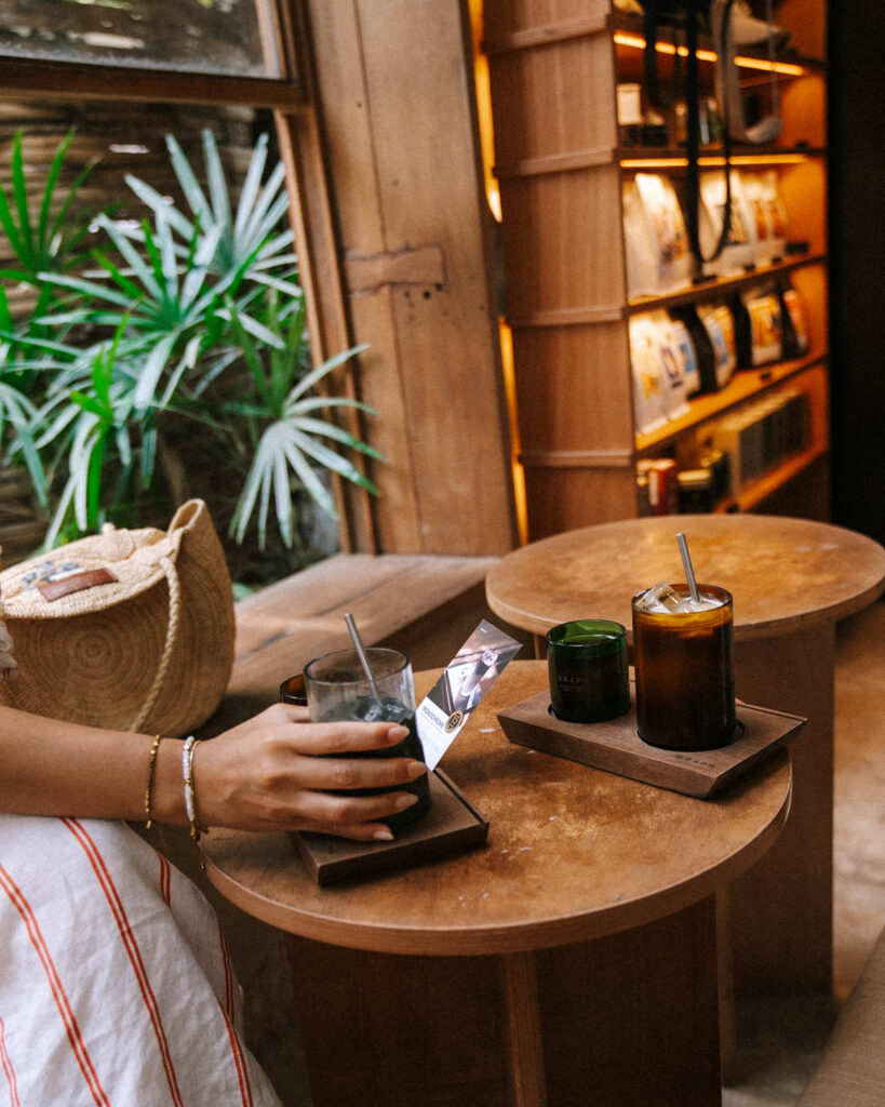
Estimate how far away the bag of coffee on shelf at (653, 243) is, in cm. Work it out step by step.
Edges: (654, 174), (662, 296)
True span ≈ 32.5 cm
Apparent span = √((662 − 654)² + (296 − 174)²) = 122 px
Focal length ≈ 1030 px
Distance = focal length × true span ÷ apparent span = 1030 × 32.5 ÷ 122 = 274.4 cm
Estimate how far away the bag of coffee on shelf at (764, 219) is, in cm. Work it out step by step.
Edges: (758, 174), (775, 262)
True span ≈ 31.1 cm
Apparent span = √((775 − 758)² + (262 − 174)²) = 90 px
Distance = focal length × true span ÷ apparent span = 1030 × 31.1 ÷ 90 = 355.9 cm
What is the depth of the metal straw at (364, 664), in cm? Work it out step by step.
Edges: (347, 613), (379, 703)
True span ≈ 8.5 cm
Apparent span = √((379 − 347)² + (703 − 613)²) = 96 px
Distance = focal length × true span ÷ apparent span = 1030 × 8.5 ÷ 96 = 91.2 cm
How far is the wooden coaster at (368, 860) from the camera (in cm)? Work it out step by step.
Edges: (311, 877), (470, 804)
True span ≈ 15.4 cm
Apparent span = √((470 − 311)² + (877 − 804)²) = 175 px
Distance = focal length × true span ÷ apparent span = 1030 × 15.4 ÷ 175 = 90.6 cm
